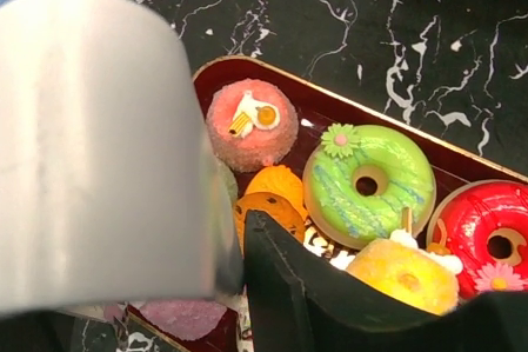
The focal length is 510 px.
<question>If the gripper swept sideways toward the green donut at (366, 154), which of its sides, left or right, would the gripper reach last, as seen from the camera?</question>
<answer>Right</answer>
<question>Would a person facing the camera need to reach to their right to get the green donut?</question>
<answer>No</answer>
